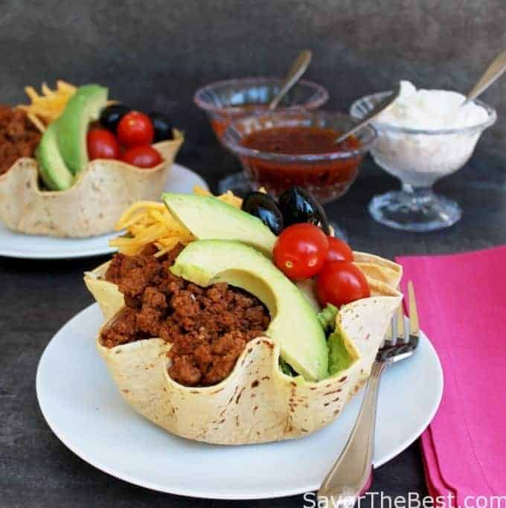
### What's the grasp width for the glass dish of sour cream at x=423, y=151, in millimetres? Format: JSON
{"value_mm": 106}

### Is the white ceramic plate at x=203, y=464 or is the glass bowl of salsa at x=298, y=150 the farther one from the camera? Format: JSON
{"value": "glass bowl of salsa"}

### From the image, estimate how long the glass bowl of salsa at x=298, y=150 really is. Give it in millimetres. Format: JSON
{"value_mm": 102}

